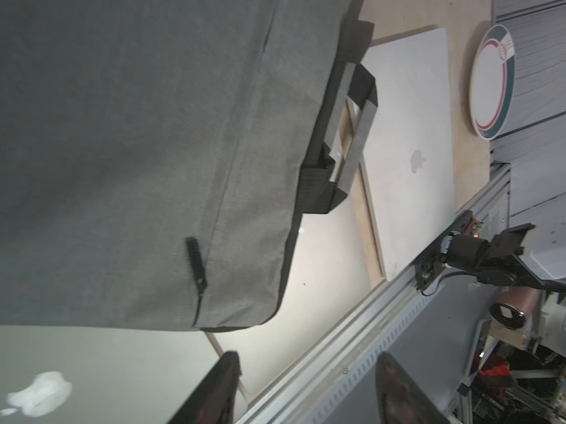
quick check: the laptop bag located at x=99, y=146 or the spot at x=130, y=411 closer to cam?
laptop bag located at x=99, y=146
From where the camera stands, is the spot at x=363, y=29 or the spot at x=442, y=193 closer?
spot at x=363, y=29
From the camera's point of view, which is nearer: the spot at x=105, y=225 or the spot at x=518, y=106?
spot at x=105, y=225
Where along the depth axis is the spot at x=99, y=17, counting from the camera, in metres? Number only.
0.137
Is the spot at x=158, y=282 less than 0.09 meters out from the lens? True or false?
False.
